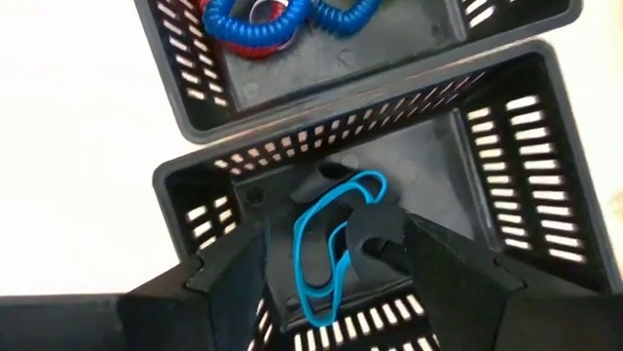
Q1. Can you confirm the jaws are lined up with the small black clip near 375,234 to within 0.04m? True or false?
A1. true

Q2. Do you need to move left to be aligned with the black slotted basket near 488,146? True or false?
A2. false

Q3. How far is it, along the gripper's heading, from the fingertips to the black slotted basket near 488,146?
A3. 5.6cm

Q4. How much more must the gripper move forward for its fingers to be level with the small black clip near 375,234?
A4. 2.8cm

